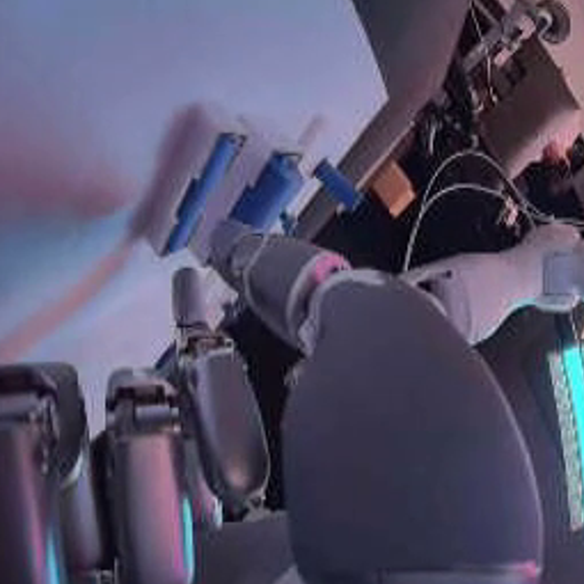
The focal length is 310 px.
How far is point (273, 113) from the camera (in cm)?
13.9
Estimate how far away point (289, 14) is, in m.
0.09
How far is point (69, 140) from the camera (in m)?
0.06
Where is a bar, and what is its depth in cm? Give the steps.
Pixel: (204, 195)
Opposite edges: (168, 252), (233, 134)
Span in the image = sqrt((233 - 168)^2 + (252 - 134)^2) = 135 px
Actual span: about 4.9 cm
Distance from the camera = focal length * actual span / span in the image = 310 * 4.9 / 135 = 11.3 cm
